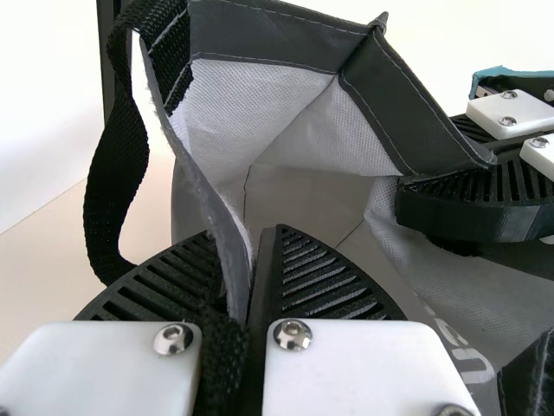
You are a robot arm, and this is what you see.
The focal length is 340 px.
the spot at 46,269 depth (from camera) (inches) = 14.9
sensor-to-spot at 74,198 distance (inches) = 17.0
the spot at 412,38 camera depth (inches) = 25.8
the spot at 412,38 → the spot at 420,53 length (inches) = 1.3
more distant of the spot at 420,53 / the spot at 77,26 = spot at 420,53
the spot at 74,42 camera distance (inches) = 11.8
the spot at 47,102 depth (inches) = 12.5
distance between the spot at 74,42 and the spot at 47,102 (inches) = 2.5
